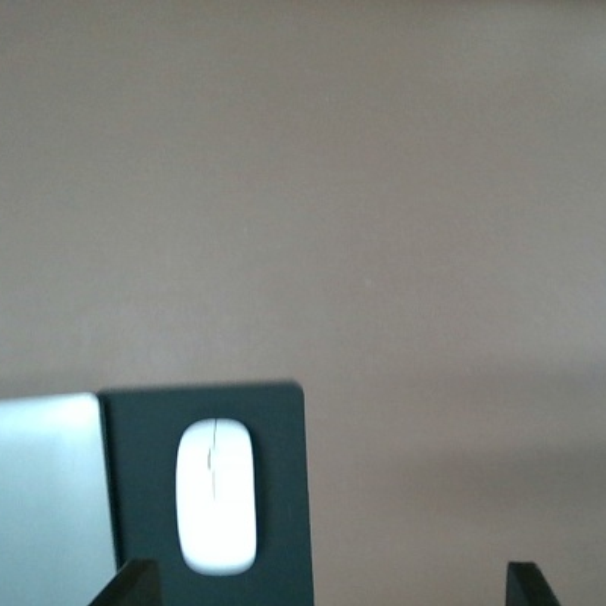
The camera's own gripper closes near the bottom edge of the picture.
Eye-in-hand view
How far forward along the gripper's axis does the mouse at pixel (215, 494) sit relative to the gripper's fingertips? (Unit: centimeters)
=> 27.9 cm.
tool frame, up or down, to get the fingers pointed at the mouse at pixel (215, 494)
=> Down.
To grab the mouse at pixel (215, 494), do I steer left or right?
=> Left.
